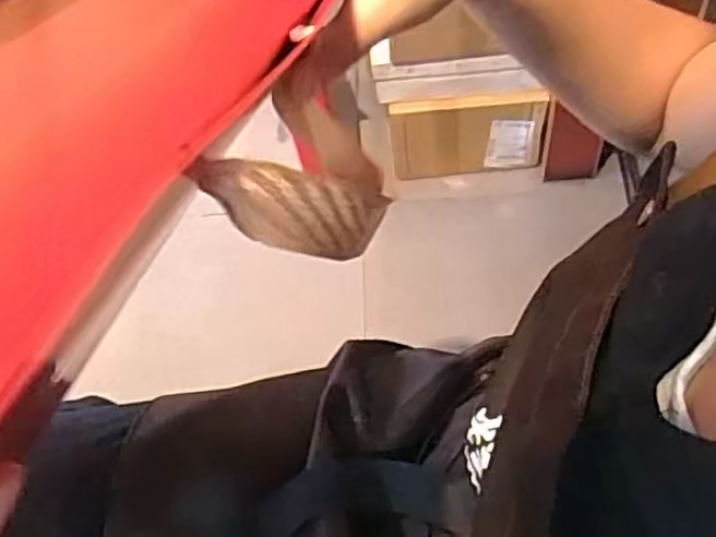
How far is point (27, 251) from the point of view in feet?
0.471

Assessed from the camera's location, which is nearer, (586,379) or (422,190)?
(586,379)

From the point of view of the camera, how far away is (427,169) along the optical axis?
1.409 meters

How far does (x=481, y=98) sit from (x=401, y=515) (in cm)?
94.3

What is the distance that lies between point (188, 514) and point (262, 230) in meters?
0.374

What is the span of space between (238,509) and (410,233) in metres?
0.891

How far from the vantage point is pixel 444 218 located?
53.99 inches

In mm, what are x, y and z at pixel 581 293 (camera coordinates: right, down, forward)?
(94, 10, 323)

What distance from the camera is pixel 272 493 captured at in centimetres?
51.2

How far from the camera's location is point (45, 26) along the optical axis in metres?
0.189

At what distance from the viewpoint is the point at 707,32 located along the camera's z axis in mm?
458

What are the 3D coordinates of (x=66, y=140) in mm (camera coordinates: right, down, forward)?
(-61, -27, 164)

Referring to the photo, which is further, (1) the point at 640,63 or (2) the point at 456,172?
(2) the point at 456,172

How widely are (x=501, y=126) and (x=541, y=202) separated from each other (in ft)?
0.515

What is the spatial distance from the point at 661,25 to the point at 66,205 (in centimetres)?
40.4

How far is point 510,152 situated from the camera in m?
1.396

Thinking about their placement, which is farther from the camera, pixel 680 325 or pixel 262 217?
pixel 680 325

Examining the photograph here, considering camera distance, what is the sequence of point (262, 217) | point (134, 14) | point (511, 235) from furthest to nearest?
1. point (511, 235)
2. point (134, 14)
3. point (262, 217)

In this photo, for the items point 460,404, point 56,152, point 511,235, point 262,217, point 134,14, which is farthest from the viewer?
point 511,235

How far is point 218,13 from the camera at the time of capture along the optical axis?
268 millimetres

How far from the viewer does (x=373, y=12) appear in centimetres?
35.2

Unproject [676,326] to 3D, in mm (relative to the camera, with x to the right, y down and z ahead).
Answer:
(108, 20, 259)

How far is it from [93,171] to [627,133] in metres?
0.400
